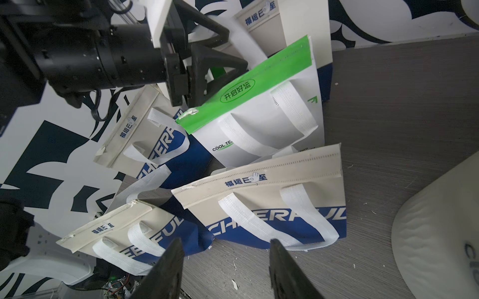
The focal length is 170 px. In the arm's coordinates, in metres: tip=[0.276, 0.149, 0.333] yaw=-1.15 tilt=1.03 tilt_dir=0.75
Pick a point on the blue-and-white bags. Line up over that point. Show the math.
Blue-and-white bags: at (272, 222)
Spot straight below the gripper: (304, 246)
Offset right in the picture: about -0.015 m
Offset up in the picture: about 0.027 m
Picture right, in the arm's axes = (cos(yaw), sin(yaw)) = (cos(-1.15), sin(-1.15)) = (0.408, -0.913)
Picture up, in the arm's axes = (-sin(yaw), cos(yaw)) = (0.913, 0.408)
Move = offset right * picture right + offset up * picture up = -0.015 * (0.408, -0.913) + 0.027 * (0.913, 0.408) = (0.019, 0.025) m
Goal = tip + move = (0.276, 0.149) + (0.019, 0.025) = (0.295, 0.174) m
Length of the move = sqrt(0.019^2 + 0.025^2) = 0.031 m
Lined up before moving (within 0.02 m)? 0.031 >= 0.02, so no
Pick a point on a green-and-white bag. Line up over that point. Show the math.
Green-and-white bag: at (259, 121)
Spot straight below the gripper: (304, 246)
Offset right in the picture: about -0.007 m
Offset up in the picture: about 0.144 m
Picture right, in the arm's axes = (cos(yaw), sin(yaw)) = (cos(-1.15), sin(-1.15)) = (0.408, -0.913)
Picture up, in the arm's axes = (-sin(yaw), cos(yaw)) = (0.913, 0.408)
Move = offset right * picture right + offset up * picture up = -0.007 * (0.408, -0.913) + 0.144 * (0.913, 0.408) = (0.129, 0.065) m
Goal = tip + move = (0.276, 0.149) + (0.129, 0.065) = (0.405, 0.214) m
Length of the move = sqrt(0.129^2 + 0.065^2) = 0.144 m
Lined up before moving (within 0.02 m)? 0.144 >= 0.02, so no
